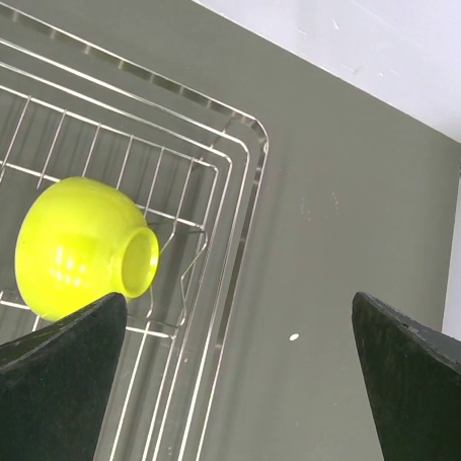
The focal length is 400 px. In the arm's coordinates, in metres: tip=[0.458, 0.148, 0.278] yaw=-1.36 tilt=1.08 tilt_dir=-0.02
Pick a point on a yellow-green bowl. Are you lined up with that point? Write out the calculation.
Yellow-green bowl: at (87, 245)
Going straight down, the gripper lands at: (132, 305)
Error right in the image: about -0.048 m
Error up in the image: about 0.038 m
Image right, in the arm's axes = (cos(yaw), sin(yaw)) = (cos(-1.36), sin(-1.36)) = (0.209, -0.978)
Image up, in the arm's axes = (-sin(yaw), cos(yaw)) = (0.978, 0.209)
Move = error right * image right + error up * image up = -0.048 * (0.209, -0.978) + 0.038 * (0.978, 0.209) = (0.027, 0.055) m
New position = tip + move = (0.458, 0.148) + (0.027, 0.055) = (0.485, 0.203) m
Length of the move = sqrt(0.027^2 + 0.055^2) = 0.061 m
Lined up (within 0.02 m)? 0.061 >= 0.02, so no
